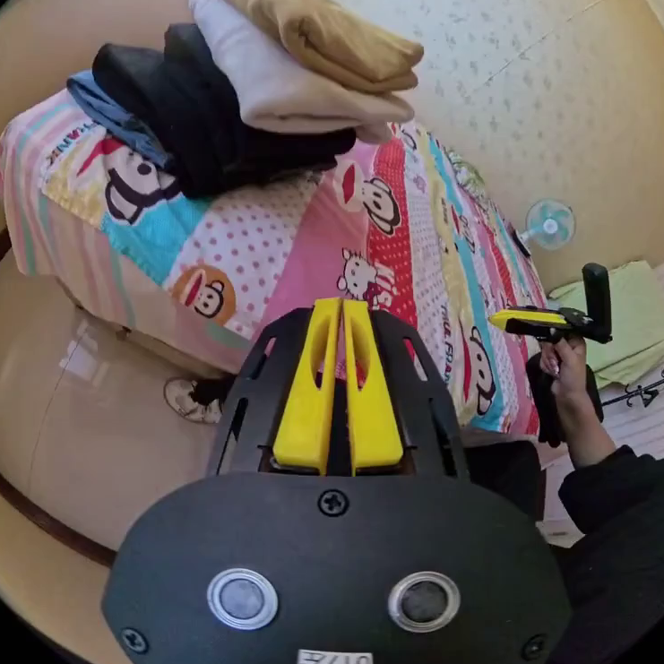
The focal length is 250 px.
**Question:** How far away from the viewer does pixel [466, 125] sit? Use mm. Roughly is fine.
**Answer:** Roughly 1046 mm

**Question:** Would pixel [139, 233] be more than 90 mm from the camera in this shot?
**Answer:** Yes

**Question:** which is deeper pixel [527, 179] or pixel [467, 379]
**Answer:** Pixel [527, 179]

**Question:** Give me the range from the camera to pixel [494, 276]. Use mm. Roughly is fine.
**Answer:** Roughly 766 mm

